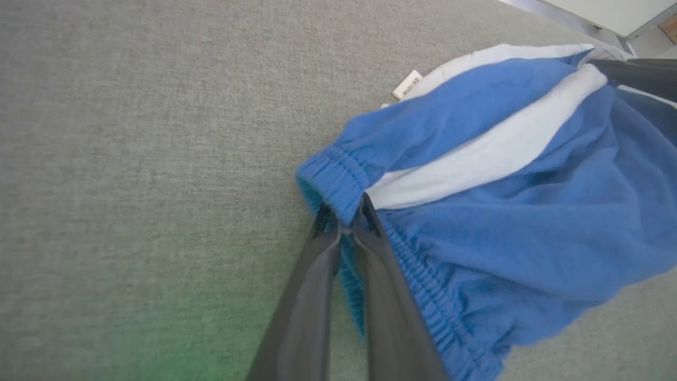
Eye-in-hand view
- Need depth of the waistband at 339,174 from the camera.
A. 0.09 m
B. 0.15 m
C. 0.23 m
D. 0.37 m
- A
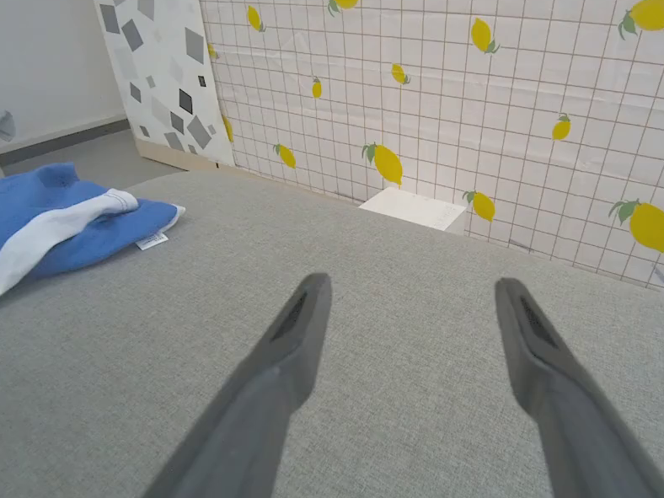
- Need depth of the spot at 38,15 from the camera.
A. 1.65 m
B. 1.15 m
- A
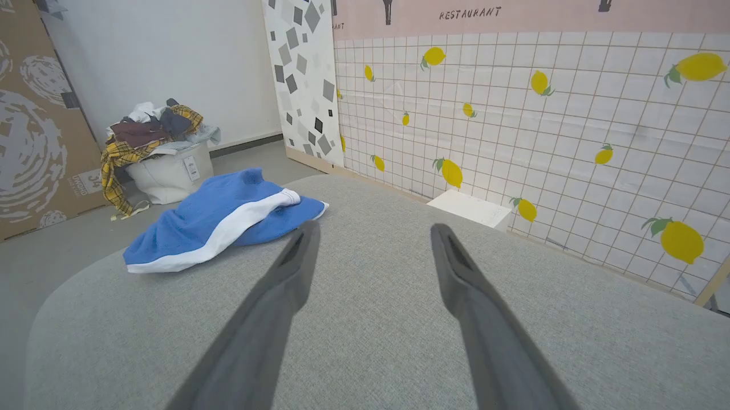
- Need depth of the garment at 211,222 from the camera.
A. 0.35 m
B. 0.21 m
C. 0.60 m
D. 0.12 m
- A
